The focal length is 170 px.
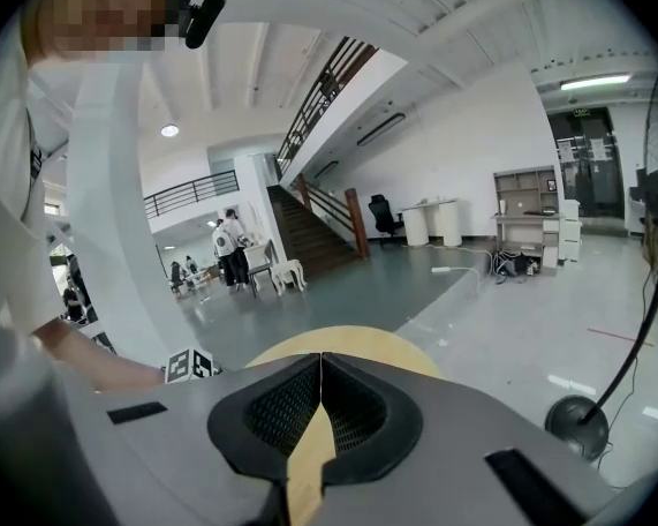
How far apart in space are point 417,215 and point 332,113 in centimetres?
237.4

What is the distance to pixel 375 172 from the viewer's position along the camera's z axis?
382.5 cm

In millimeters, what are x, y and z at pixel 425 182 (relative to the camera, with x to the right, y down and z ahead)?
(1839, -1523, 2910)

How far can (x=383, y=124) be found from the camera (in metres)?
2.511

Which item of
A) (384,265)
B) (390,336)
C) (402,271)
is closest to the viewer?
(390,336)

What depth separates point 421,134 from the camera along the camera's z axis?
2.558m

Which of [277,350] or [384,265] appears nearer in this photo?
[277,350]

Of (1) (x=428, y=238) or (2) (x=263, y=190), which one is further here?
(1) (x=428, y=238)

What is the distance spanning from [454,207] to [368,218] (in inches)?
99.28

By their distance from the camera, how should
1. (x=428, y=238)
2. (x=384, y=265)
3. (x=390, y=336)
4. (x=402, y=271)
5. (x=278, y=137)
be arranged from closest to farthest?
(x=390, y=336)
(x=402, y=271)
(x=384, y=265)
(x=428, y=238)
(x=278, y=137)

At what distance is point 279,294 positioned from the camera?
8.129ft

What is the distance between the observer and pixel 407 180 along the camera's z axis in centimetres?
322.8

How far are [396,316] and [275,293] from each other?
6.292 ft

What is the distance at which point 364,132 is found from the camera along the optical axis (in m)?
3.263

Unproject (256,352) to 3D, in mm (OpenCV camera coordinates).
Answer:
(-602, 743, 1294)

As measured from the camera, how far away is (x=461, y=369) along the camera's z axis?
0.923 meters

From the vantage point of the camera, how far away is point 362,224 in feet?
10.416

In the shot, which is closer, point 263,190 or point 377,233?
point 263,190

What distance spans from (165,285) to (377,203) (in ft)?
13.009

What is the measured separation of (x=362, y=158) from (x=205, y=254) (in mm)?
5884

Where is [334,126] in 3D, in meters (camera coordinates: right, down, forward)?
(0.107, -2.392, 2.603)

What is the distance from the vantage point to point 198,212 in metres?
4.641

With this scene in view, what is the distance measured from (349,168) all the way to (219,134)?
4.823 metres
